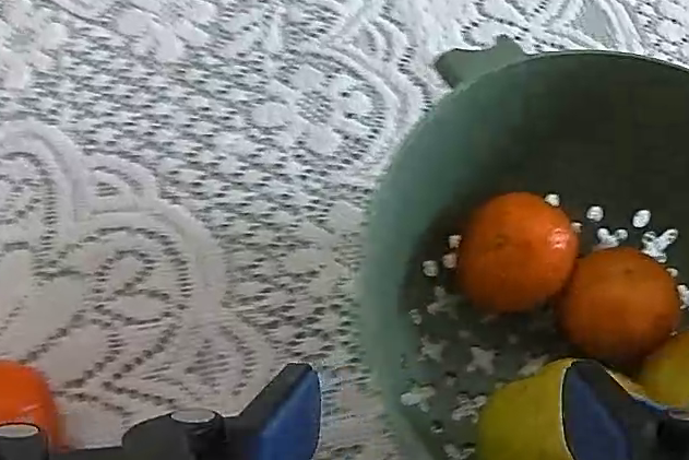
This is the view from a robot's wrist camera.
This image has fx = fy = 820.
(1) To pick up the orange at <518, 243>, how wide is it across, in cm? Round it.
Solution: Around 4 cm
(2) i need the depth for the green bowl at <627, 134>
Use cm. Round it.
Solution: Around 32 cm
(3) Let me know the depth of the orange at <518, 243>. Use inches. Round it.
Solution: Around 12 in
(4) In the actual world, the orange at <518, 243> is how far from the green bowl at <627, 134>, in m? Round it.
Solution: Around 0.07 m
